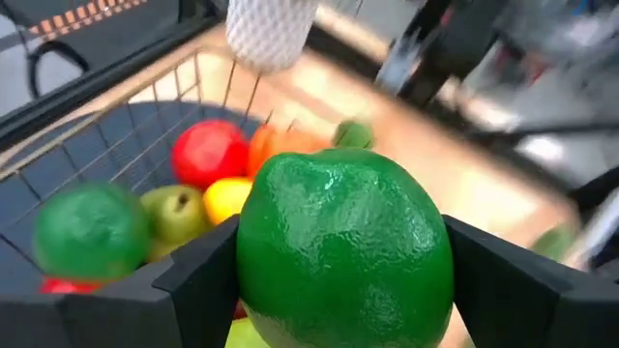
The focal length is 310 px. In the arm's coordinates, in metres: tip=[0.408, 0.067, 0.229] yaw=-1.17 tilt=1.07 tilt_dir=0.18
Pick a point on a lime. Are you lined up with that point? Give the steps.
Lime: at (343, 246)
Where the gripper would land if lowered straight down: (341, 231)
Offset right in the image ~ -0.013 m
Offset up in the image ~ -0.021 m
Image right, in the arm's axes = (cos(yaw), sin(yaw)) = (cos(-1.17), sin(-1.17)) = (0.390, -0.921)
Image up, in the arm's axes = (-sin(yaw), cos(yaw)) = (0.921, 0.390)
Move = offset right * image right + offset up * image up = -0.013 * (0.390, -0.921) + (-0.021) * (0.921, 0.390) = (-0.024, 0.004) m
New position = tip + move = (0.408, 0.067) + (-0.024, 0.004) = (0.384, 0.071) m
Length of the move = sqrt((-0.024)**2 + 0.004**2) = 0.024 m
Lined up (within 0.02 m)? 0.024 >= 0.02, so no
